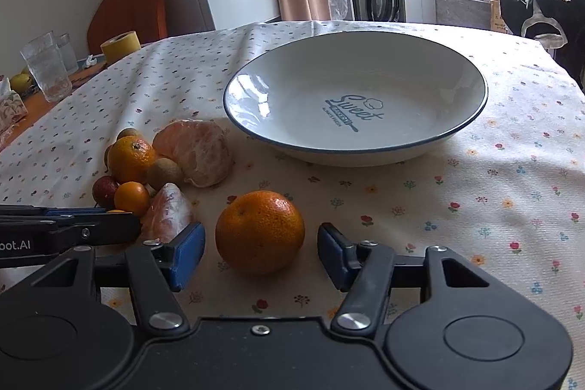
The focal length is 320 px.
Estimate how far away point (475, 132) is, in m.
0.204
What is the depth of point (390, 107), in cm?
24.7
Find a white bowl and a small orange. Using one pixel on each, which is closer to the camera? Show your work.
White bowl: at (354, 97), depth: about 27.1 cm
Small orange: at (259, 231), depth: about 14.1 cm
Comparison: 14.1 < 27.1
Closer to the camera: small orange
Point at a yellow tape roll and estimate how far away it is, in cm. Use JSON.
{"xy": [125, 43], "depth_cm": 57.5}
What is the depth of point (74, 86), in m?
0.564
